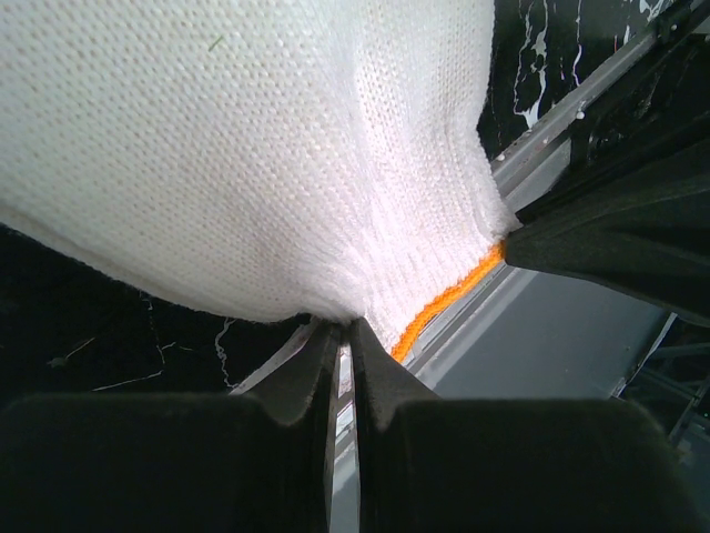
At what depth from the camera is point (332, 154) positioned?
0.320 ft

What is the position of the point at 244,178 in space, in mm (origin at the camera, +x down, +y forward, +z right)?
(-19, 90, -21)

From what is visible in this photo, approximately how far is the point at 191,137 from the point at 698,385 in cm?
422.4

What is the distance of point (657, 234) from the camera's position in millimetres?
119

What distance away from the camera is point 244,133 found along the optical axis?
8.6 cm

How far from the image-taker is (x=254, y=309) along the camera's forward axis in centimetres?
11.0

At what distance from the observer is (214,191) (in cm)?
8.9

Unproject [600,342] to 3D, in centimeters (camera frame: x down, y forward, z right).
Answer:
(7.4, 44.3, 26.1)

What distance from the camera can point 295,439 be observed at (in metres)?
0.04

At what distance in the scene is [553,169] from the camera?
0.23m

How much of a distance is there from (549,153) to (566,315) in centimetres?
16.0

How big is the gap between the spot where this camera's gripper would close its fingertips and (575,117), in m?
0.17

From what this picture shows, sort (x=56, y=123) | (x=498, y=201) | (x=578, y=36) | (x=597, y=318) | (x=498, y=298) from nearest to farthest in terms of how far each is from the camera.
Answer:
1. (x=56, y=123)
2. (x=498, y=201)
3. (x=578, y=36)
4. (x=498, y=298)
5. (x=597, y=318)

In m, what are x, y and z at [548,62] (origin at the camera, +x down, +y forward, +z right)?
(-0.089, 0.184, 0.086)

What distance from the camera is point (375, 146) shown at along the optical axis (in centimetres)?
11.5

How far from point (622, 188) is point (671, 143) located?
1.5 cm

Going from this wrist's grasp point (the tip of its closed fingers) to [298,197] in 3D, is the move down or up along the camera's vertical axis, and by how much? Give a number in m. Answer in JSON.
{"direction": "up", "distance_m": 0.035}

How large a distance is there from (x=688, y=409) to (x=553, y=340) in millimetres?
3600

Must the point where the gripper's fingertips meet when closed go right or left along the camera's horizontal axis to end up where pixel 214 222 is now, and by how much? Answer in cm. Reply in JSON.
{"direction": "left", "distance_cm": 2.7}

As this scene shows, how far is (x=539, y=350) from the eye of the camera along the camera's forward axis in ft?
1.05

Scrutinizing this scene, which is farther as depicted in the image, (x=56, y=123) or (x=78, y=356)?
(x=78, y=356)

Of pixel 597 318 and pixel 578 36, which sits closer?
pixel 578 36

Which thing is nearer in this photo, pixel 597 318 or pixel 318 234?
pixel 318 234

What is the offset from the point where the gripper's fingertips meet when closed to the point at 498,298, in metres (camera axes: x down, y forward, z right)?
(-0.003, 0.091, 0.085)

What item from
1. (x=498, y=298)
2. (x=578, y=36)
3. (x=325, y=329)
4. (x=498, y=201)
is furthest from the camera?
(x=498, y=298)

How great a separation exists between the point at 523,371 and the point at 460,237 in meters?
0.21

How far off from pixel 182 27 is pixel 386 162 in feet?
0.20
